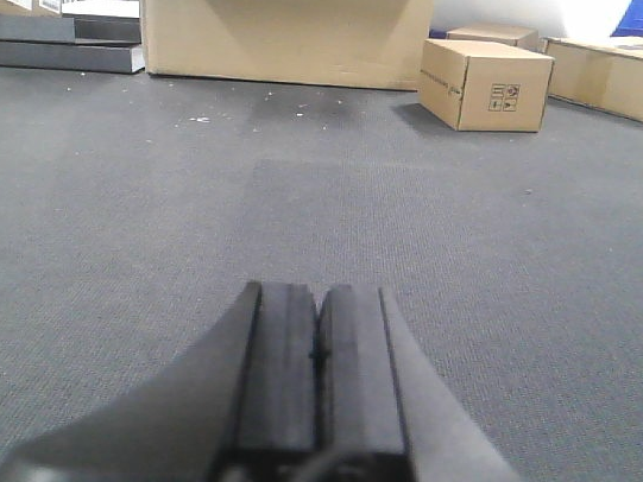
estimated 3D distance, point (238,422) to point (437,391) = 30 mm.
estimated 3D distance, point (45,347) to point (512,420) = 240 mm.
estimated 3D distance, point (220,164) to point (284,100) = 275 mm.
point (238,422) distance from lens = 76 mm.
point (45,347) depth value = 313 mm.
more distant: point (284,100) or point (220,164) = Point (284,100).
point (105,196) depth = 488 mm.
